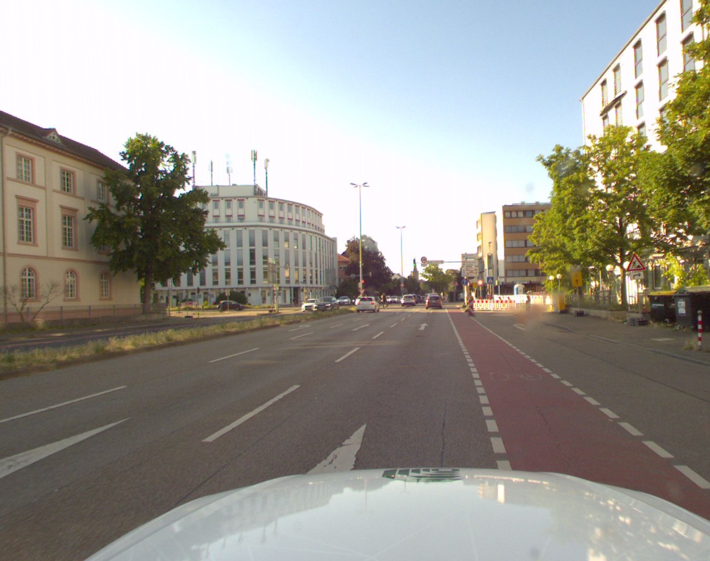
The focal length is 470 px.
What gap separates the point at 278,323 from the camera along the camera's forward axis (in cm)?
2588

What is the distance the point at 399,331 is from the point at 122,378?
39.6 feet

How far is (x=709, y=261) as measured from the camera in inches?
777

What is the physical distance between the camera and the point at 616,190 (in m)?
21.2

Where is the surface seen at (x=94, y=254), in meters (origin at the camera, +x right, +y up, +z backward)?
(-20.47, 1.97, -41.19)

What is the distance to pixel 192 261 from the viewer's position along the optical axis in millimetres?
45050

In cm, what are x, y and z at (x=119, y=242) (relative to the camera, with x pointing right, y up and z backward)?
(-1756, 276, -3878)

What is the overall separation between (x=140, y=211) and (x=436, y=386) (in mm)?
39471

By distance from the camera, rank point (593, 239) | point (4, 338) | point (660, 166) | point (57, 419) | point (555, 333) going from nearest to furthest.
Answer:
point (57, 419), point (660, 166), point (555, 333), point (593, 239), point (4, 338)

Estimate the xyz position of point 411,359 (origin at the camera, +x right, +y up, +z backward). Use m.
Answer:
(1.41, -1.86, -11.17)

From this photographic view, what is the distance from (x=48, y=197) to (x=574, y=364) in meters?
38.7

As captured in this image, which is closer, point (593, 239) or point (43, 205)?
point (593, 239)

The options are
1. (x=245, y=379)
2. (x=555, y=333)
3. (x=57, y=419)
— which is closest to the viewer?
(x=57, y=419)

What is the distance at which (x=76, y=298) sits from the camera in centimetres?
3899

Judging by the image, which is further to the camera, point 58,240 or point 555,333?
point 58,240

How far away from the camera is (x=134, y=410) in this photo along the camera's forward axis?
22.8 ft

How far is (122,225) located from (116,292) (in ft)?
25.4

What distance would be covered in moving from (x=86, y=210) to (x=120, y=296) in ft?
24.9

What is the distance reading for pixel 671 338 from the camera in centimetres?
1335

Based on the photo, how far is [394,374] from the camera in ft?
30.0

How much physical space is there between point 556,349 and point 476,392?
633 centimetres

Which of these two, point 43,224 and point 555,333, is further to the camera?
point 43,224

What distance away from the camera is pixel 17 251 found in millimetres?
34454
